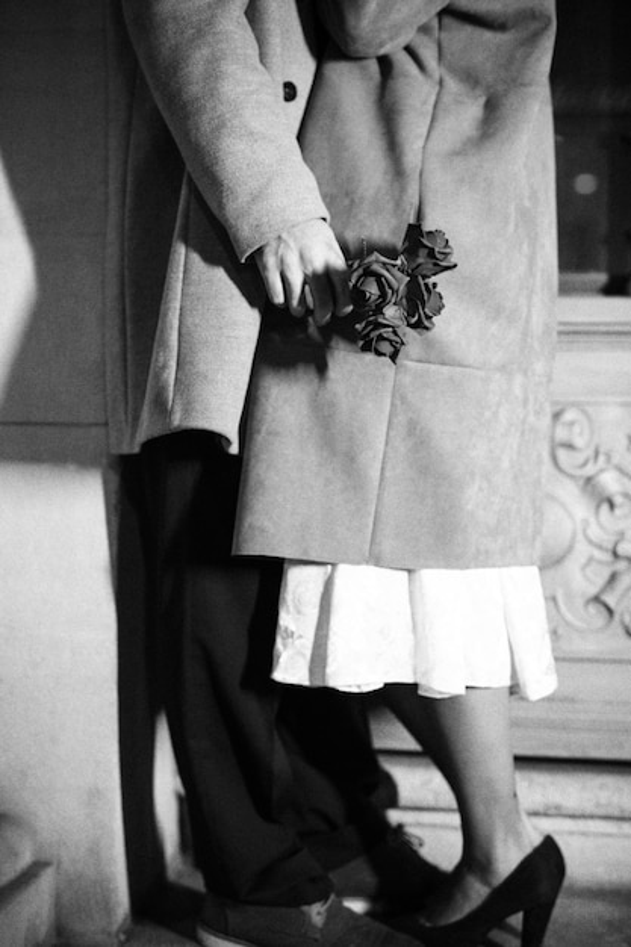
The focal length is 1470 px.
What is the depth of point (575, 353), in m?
2.347
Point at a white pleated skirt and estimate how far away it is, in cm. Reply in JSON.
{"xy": [415, 628], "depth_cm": 189.4}
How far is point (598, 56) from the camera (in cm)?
265.9
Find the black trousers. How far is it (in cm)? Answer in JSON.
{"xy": [236, 708], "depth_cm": 201.6}
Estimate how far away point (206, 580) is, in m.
2.004
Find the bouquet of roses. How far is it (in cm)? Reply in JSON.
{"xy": [398, 291], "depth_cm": 176.6}
